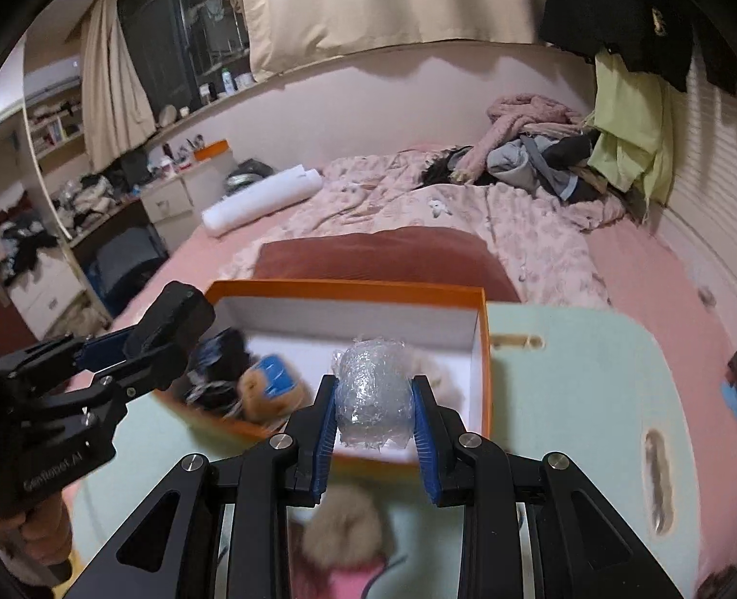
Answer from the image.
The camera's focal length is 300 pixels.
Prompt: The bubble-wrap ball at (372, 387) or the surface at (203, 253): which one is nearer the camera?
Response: The bubble-wrap ball at (372, 387).

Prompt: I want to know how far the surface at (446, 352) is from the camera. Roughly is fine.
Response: 228 mm.

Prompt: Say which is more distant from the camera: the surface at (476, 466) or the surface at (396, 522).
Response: The surface at (396, 522).

